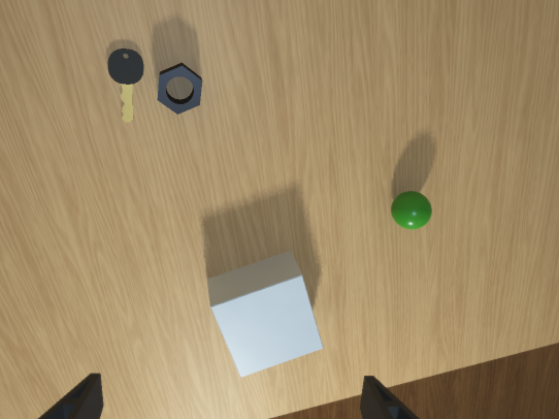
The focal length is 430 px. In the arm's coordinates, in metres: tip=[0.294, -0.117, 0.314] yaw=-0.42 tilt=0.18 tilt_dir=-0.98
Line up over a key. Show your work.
Key: at (126, 76)
Going straight down, the gripper lands at: (195, 145)
Error right in the image ≈ -0.051 m
Error up in the image ≈ 0.056 m
Image right, in the arm's axes = (cos(yaw), sin(yaw)) = (cos(-0.42), sin(-0.42)) = (0.913, -0.408)
Image up, in the arm's axes = (-sin(yaw), cos(yaw)) = (0.408, 0.913)
Move = error right × image right + error up × image up = -0.051 × (0.913, -0.408) + 0.056 × (0.408, 0.913) = (-0.024, 0.072) m
Target = tip + move = (0.294, -0.117) + (-0.024, 0.072) = (0.270, -0.045) m
Distance to move = √((-0.024)² + 0.072²) = 0.076 m
Already lined up (within 0.02 m)? 0.076 ≥ 0.02, so no
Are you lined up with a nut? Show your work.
Nut: at (172, 101)
Going straight down, the gripper lands at: (195, 145)
Error right in the image ≈ -0.017 m
Error up in the image ≈ 0.041 m
Image right, in the arm's axes = (cos(yaw), sin(yaw)) = (cos(-0.42), sin(-0.42)) = (0.913, -0.408)
Image up, in the arm's axes = (-sin(yaw), cos(yaw)) = (0.408, 0.913)
Move = error right × image right + error up × image up = -0.017 × (0.913, -0.408) + 0.041 × (0.408, 0.913) = (0.001, 0.044) m
Target = tip + move = (0.294, -0.117) + (0.001, 0.044) = (0.295, -0.073) m
Distance to move = √(0.001² + 0.044²) = 0.044 m
Lined up (within 0.02 m)? 0.044 ≥ 0.02, so no
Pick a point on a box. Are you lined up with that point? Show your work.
Box: at (264, 313)
Going straight down, the gripper lands at: (195, 145)
Error right in the image ≈ 0.058 m
Error up in the image ≈ -0.148 m
Image right, in the arm's axes = (cos(yaw), sin(yaw)) = (cos(-0.42), sin(-0.42)) = (0.913, -0.408)
Image up, in the arm's axes = (-sin(yaw), cos(yaw)) = (0.408, 0.913)
Move = error right × image right + error up × image up = 0.058 × (0.913, -0.408) + (-0.148) × (0.408, 0.913) = (-0.007, -0.159) m
Target = tip + move = (0.294, -0.117) + (-0.007, -0.159) = (0.287, -0.276) m
Distance to move = √((-0.007)² + (-0.159)²) = 0.159 m
Lined up (within 0.02 m)? 0.159 ≥ 0.02, so no
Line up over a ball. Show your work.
Ball: at (410, 210)
Going straight down, the gripper lands at: (195, 145)
Error right in the image ≈ 0.190 m
Error up in the image ≈ -0.054 m
Image right, in the arm's axes = (cos(yaw), sin(yaw)) = (cos(-0.42), sin(-0.42)) = (0.913, -0.408)
Image up, in the arm's axes = (-sin(yaw), cos(yaw)) = (0.408, 0.913)
Move = error right × image right + error up × image up = 0.190 × (0.913, -0.408) + (-0.054) × (0.408, 0.913) = (0.151, -0.127) m
Target = tip + move = (0.294, -0.117) + (0.151, -0.127) = (0.445, -0.244) m
Distance to move = √(0.151² + (-0.127)²) = 0.197 m
Already lined up (within 0.02 m)? 0.197 ≥ 0.02, so no
